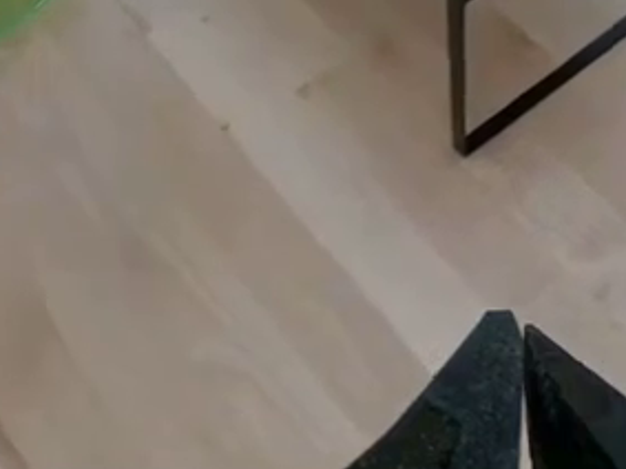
Camera-to-spot at (209, 82) range? Roughly is fine.
468 mm.
Give me the range from the camera to the spot at (321, 118). Roughly is fine.
445 mm.
Depth to the spot at (18, 388), please. Roughly is fine.
413 mm.
how far away is the spot at (43, 65) from the camera in this shot
Roughly is fine.
492 mm.
Work out how far the spot at (507, 222) is from the camera's viewpoint. Roughly is fine.
400 mm.
Quick one: depth of the spot at (465, 195)? Roughly is fine.
410 mm.
